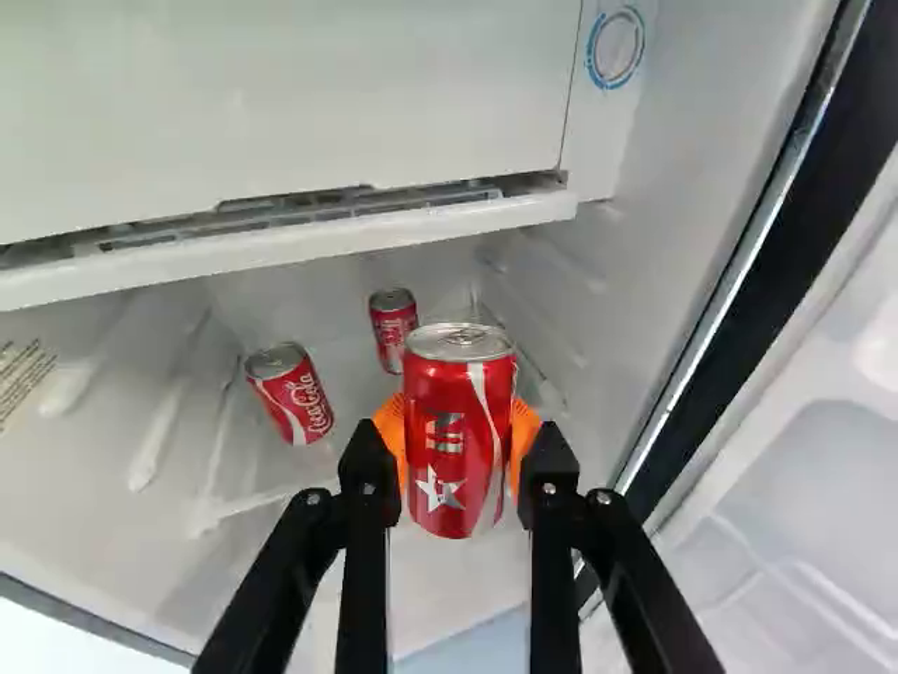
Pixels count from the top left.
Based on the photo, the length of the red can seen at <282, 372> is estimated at 106 millimetres.
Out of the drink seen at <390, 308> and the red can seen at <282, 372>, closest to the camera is the red can.
